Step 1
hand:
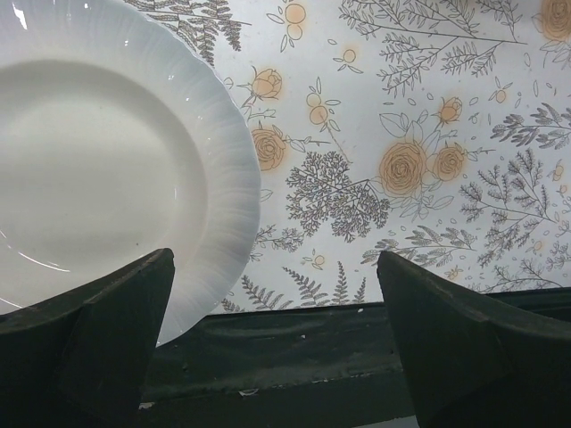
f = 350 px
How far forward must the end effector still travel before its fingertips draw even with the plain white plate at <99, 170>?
~59 mm

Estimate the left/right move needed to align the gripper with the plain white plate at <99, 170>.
97 mm to the left

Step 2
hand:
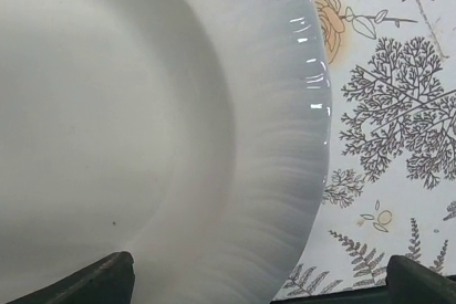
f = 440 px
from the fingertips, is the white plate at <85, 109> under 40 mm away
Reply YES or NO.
NO

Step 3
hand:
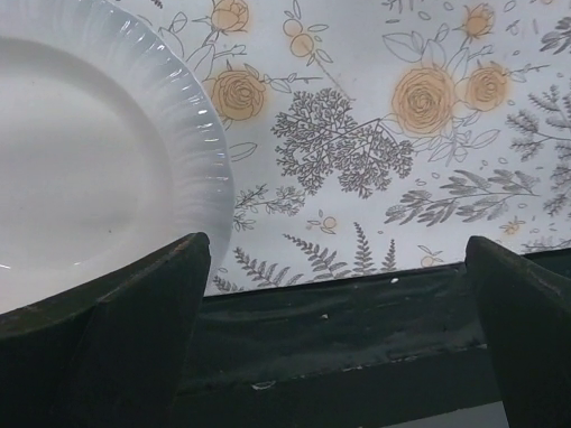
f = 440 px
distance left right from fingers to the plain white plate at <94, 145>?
120 mm to the left

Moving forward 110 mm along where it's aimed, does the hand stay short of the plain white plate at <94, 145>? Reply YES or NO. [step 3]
NO

